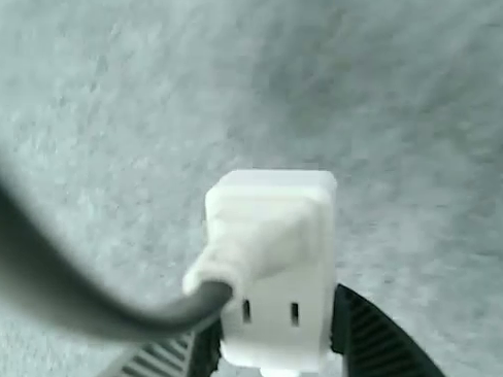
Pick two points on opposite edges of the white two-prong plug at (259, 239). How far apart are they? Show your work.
Actual span ≈ 4.9 cm
Edge pixels: (259, 170), (259, 368)
Apparent span = 368 - 170 = 198 px
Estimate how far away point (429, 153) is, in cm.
21.5
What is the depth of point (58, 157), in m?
0.320
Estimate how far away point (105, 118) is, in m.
0.296
